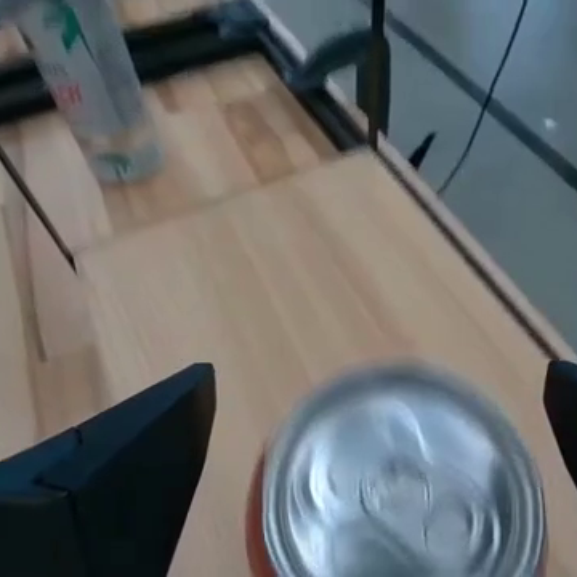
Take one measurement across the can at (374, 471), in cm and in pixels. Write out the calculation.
Physical size ≈ 5.5 cm
Edge pixels: (263, 471), (536, 471)
Size in the image = 536 - 263 = 273 px
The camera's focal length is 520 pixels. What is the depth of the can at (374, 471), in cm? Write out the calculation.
Depth = focal length × physical size / size in the image = 520 × 5.5 / 273 = 10.5 cm
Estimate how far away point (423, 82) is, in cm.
197.4
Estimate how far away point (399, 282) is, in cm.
28.5
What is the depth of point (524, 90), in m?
1.929
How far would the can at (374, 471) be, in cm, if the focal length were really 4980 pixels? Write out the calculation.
Depth = focal length × physical size / size in the image = 4980 × 5.5 / 273 = 100.3 cm
